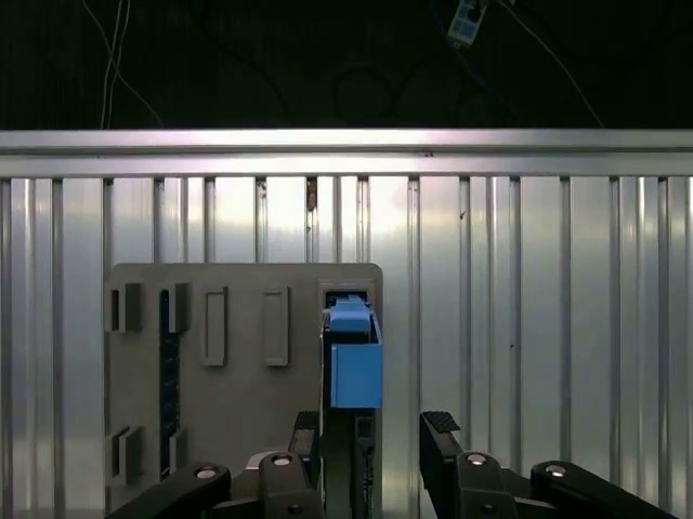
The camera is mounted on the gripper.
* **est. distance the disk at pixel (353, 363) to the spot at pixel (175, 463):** 8.1 inches.
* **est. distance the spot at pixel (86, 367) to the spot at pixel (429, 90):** 42.1 inches.
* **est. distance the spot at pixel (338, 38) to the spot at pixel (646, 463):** 44.8 inches.
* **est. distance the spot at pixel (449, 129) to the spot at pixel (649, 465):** 12.2 inches.
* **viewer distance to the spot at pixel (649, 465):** 13.3 inches.
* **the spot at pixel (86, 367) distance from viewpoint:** 13.2 inches.
